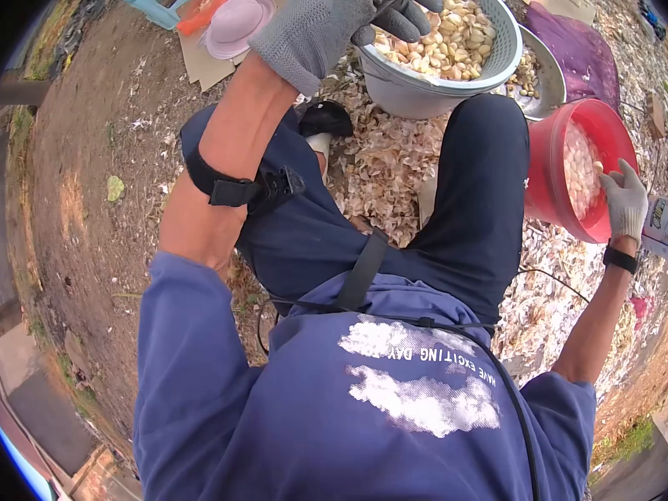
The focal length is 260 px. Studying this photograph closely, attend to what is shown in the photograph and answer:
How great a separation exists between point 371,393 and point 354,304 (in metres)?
0.162

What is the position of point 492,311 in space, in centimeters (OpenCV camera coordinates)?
(25.6, 10.0, 35.4)

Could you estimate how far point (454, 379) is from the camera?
0.610 feet

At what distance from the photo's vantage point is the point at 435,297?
32.8 centimetres

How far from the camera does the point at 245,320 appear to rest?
3.121 ft

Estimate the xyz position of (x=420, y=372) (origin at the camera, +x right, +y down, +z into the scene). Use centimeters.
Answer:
(7.8, 11.2, 20.7)

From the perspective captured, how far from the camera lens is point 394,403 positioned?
7.18 inches

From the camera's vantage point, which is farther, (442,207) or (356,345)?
(442,207)

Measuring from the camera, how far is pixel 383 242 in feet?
1.299

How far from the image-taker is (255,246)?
0.334 metres

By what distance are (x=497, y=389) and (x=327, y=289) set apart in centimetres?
25.9

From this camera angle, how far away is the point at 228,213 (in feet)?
0.717

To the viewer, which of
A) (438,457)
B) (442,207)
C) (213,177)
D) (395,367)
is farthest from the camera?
(442,207)

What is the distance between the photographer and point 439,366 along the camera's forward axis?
202 mm

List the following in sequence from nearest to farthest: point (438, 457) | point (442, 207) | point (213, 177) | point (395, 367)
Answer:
point (438, 457), point (213, 177), point (395, 367), point (442, 207)

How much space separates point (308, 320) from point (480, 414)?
0.618ft

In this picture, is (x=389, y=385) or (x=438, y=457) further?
(x=389, y=385)

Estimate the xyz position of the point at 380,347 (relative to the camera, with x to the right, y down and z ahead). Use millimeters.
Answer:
(44, 93, 232)

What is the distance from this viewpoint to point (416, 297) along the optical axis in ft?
1.071

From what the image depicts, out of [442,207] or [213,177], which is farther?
[442,207]

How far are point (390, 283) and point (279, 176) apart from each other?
0.692ft

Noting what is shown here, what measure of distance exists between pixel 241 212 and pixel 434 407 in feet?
0.830

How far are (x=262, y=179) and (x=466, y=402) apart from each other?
0.889 ft
